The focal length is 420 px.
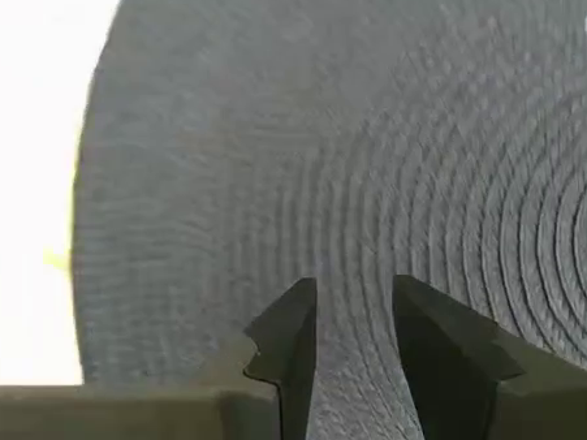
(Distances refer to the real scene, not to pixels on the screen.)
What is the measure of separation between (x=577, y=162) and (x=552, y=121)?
0.61 inches

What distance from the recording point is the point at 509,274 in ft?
0.43

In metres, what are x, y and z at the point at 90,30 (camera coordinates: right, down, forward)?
(-0.068, -0.064, 0.145)

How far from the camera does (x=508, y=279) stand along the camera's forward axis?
130 mm

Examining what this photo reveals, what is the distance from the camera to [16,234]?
0.488 feet

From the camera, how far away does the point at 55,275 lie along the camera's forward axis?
0.484 ft

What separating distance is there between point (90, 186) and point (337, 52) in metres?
0.09

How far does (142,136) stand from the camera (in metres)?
0.14

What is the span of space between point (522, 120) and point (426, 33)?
0.04 meters

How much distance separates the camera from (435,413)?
7.5 centimetres

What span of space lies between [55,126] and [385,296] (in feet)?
0.41

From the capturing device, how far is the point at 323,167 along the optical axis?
137 millimetres

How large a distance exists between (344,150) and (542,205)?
0.219ft

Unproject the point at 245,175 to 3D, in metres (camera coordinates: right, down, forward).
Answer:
(-0.015, -0.015, 0.139)

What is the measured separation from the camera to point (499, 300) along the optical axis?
13.0cm

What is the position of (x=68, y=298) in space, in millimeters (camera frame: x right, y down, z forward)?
(-76, 27, 147)

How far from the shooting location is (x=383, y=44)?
137mm

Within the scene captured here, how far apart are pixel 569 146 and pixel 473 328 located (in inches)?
3.76
